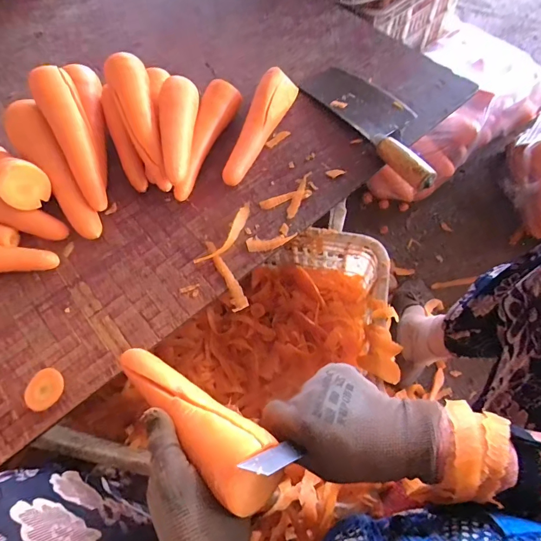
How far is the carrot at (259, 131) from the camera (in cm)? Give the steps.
Opposite edges: (285, 74), (229, 186)
True size ≈ 17.7 cm
Apparent size = √((285 − 229)² + (186 − 74)²) = 125 px
Focal length ≈ 380 px
Depth = focal length × true size ÷ apparent size = 380 × 17.7 ÷ 125 = 53.8 cm
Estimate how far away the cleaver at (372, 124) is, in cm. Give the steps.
Opposite edges: (310, 76), (433, 184)
True size ≈ 23.3 cm
Apparent size = √((433 − 310)² + (184 − 76)²) = 164 px
Depth = focal length × true size ÷ apparent size = 380 × 23.3 ÷ 164 = 54.0 cm
